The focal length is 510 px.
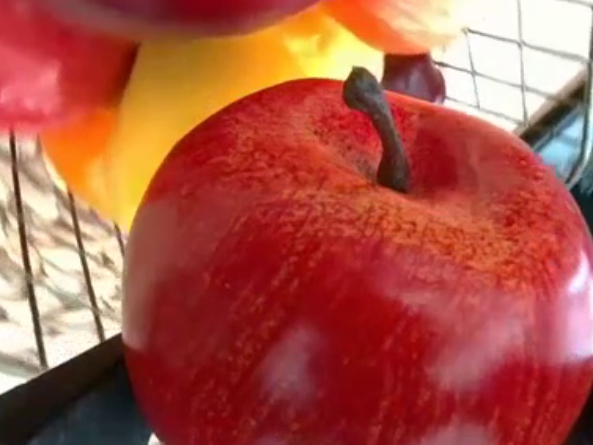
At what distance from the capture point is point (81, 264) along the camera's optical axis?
28.4 cm

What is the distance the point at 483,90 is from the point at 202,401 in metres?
0.410

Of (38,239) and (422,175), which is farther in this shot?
(38,239)

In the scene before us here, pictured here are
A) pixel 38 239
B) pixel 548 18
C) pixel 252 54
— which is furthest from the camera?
pixel 548 18

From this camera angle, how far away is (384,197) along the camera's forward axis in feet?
0.229

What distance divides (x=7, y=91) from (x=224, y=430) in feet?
0.401

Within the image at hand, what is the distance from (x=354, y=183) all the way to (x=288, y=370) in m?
0.027

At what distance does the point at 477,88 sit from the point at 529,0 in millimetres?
70

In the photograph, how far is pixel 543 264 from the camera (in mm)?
67

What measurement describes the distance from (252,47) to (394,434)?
0.417 ft

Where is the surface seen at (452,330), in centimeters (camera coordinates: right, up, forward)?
(1.9, -1.3, 6.0)

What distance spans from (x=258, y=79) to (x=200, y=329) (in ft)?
0.355

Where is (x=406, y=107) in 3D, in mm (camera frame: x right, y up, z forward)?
(19, 20, 89)

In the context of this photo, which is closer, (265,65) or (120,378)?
(120,378)

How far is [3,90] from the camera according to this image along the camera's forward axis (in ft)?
0.466

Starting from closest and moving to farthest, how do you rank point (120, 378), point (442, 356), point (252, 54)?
point (442, 356)
point (120, 378)
point (252, 54)

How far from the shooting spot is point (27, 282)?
272 millimetres

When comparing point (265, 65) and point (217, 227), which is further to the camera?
point (265, 65)

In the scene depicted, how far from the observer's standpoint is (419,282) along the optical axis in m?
0.061

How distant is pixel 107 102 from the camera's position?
153 mm

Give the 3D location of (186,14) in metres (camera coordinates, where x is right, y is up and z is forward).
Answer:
(-0.021, 0.039, 0.099)

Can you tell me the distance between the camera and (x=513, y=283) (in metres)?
0.064

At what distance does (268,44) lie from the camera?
163 mm
